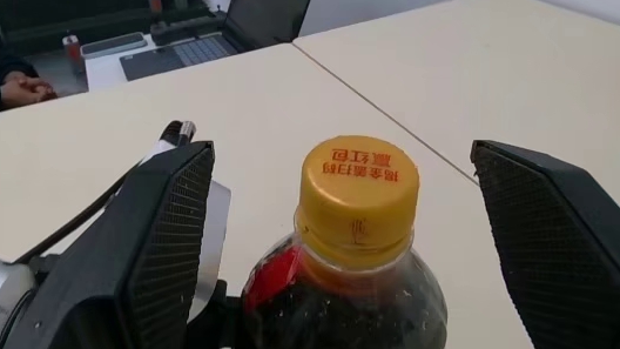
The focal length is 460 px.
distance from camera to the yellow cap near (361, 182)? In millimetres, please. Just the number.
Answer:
86
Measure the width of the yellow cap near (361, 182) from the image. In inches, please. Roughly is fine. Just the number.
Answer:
1
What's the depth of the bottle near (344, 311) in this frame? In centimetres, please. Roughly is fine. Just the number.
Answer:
10
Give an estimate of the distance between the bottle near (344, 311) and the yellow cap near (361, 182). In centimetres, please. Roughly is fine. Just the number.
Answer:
3
